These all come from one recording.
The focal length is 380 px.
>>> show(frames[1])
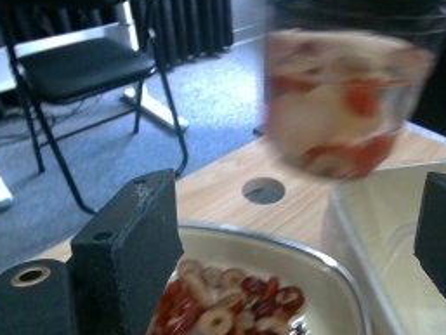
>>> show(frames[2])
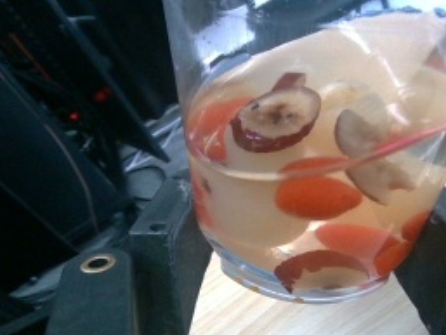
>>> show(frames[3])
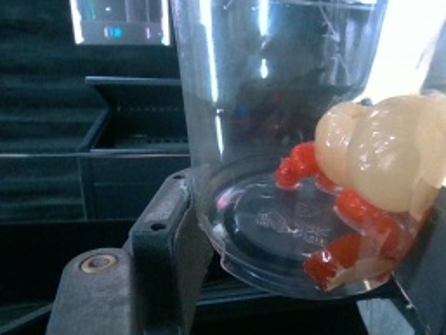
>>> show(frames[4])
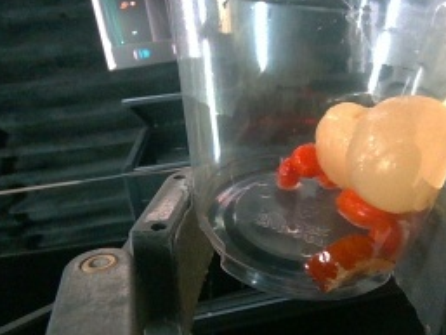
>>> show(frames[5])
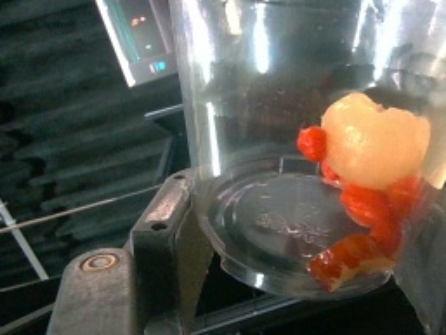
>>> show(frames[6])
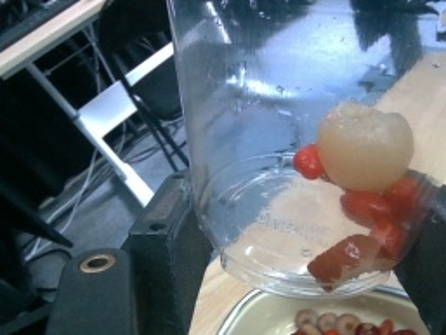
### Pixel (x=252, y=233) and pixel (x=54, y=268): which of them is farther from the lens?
pixel (x=54, y=268)

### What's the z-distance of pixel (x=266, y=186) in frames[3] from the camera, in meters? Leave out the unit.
0.074

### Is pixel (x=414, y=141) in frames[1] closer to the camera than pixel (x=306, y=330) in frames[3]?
Yes

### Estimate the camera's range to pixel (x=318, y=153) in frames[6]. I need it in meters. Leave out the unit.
0.065

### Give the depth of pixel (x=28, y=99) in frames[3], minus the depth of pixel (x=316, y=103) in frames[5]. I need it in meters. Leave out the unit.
1.882

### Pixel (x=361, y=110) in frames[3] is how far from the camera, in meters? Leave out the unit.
0.062

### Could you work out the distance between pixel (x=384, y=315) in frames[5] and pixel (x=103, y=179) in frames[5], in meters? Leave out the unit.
1.600

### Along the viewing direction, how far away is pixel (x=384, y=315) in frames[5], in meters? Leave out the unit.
1.271

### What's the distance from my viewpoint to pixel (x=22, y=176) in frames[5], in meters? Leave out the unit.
2.211

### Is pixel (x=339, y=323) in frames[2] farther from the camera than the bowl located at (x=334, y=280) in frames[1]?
Yes

